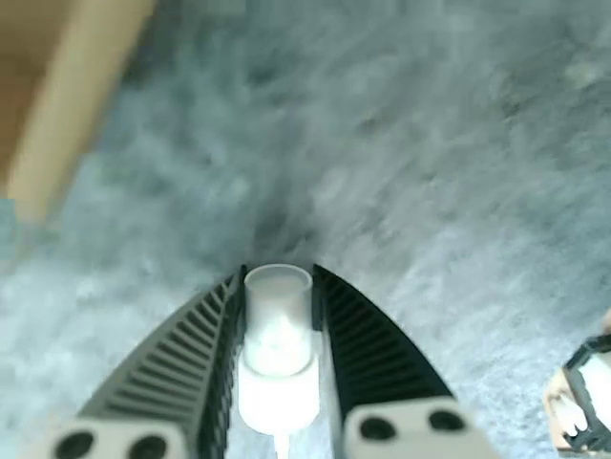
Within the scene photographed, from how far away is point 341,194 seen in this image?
11.6cm

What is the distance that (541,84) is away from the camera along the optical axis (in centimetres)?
11.3

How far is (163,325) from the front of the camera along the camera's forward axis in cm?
10.1

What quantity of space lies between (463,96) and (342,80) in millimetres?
33

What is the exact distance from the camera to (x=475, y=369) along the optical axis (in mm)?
165

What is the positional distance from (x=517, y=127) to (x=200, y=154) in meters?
0.085

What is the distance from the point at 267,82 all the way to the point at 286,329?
0.063m

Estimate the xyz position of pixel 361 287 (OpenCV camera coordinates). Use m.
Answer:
(0.018, 0.017, 0.133)

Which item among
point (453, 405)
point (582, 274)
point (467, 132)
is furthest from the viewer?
point (582, 274)

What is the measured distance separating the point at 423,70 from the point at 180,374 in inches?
3.48

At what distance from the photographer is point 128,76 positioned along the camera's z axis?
0.295 feet

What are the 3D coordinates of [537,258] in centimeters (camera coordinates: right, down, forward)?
(7.8, 0.9, 14.4)

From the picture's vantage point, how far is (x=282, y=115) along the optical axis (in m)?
0.101

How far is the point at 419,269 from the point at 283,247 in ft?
0.151

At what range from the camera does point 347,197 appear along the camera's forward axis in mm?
117

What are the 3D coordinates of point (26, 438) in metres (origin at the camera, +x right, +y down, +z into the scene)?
(-0.084, 0.063, 0.130)

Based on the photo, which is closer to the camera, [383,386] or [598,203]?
[383,386]

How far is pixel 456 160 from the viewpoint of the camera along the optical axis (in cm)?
11.8

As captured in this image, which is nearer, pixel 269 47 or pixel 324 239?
pixel 269 47

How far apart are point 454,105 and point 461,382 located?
0.109 meters

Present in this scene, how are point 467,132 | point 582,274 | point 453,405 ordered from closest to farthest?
point 453,405, point 467,132, point 582,274

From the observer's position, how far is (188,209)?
0.107m

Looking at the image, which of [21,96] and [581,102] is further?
[581,102]
